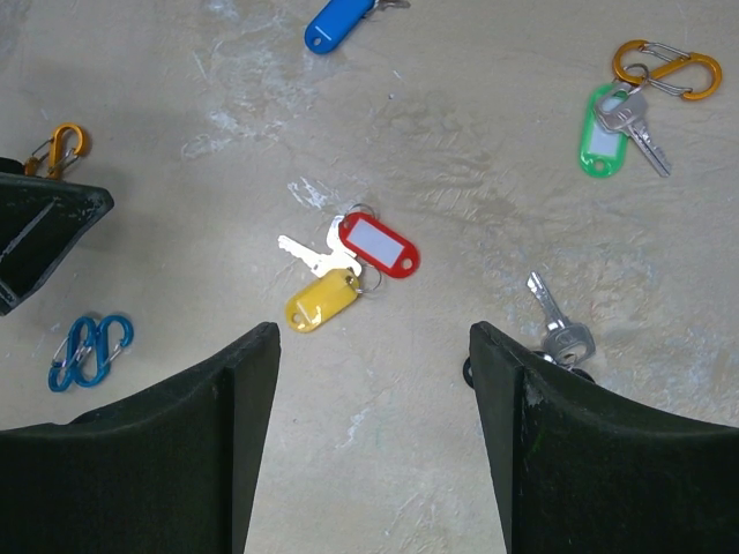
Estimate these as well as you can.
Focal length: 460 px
(1) If this photo were flipped top-to-bottom, would the yellow-tagged key at (x=335, y=291) appear to the right or left of the green-tagged key at (x=602, y=147)?
[1] left
[2] right
Solution: [1]
(2) If the picture were rotated 90 degrees clockwise, would the green-tagged key at (x=602, y=147) appear above or below the red-tagged key at (x=394, y=254)?
[1] above
[2] below
Solution: [2]
